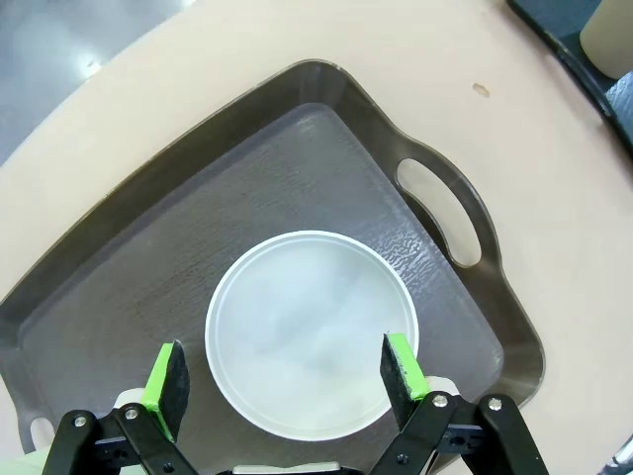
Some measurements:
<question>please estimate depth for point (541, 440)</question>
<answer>approximately 21.5 cm</answer>
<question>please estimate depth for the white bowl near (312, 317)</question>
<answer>approximately 22.7 cm</answer>
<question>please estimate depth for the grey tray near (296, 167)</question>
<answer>approximately 25.3 cm</answer>
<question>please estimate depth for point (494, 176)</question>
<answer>approximately 24.6 cm</answer>
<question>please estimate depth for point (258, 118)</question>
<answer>approximately 25.1 cm</answer>
